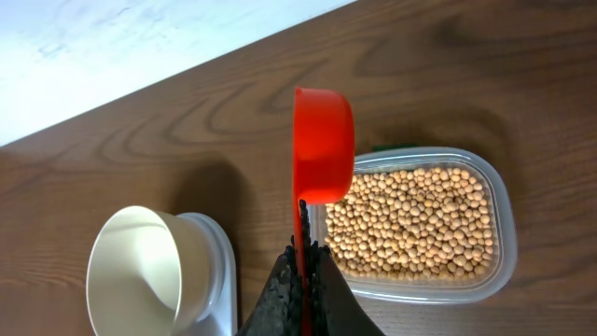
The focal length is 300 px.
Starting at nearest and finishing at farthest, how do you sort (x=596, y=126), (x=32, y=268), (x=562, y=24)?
(x=596, y=126), (x=562, y=24), (x=32, y=268)

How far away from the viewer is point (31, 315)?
616 mm

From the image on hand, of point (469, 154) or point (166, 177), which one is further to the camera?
point (166, 177)

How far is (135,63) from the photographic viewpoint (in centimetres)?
47.6

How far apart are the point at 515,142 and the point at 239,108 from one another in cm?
33.2

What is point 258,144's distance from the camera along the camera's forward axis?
410mm

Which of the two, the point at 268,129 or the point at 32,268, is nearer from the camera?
the point at 268,129

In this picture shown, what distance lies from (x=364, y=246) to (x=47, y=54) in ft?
1.700

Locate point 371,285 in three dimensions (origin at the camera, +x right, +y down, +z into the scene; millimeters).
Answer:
(64, 99, 253)

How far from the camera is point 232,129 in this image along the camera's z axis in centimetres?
43.7

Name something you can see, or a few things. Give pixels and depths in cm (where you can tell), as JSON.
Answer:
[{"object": "red scoop", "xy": [325, 140]}, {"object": "bowl", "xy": [140, 266], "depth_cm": 41.6}]

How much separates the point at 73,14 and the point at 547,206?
54.7 cm

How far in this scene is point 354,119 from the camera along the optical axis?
35.1 centimetres

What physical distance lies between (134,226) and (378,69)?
1.173 feet

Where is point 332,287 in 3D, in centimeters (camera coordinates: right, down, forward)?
(0.8, 2.8, 7.0)

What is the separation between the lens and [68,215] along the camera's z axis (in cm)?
60.9

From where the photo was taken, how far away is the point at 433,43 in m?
0.323

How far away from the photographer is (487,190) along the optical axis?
8.83 inches
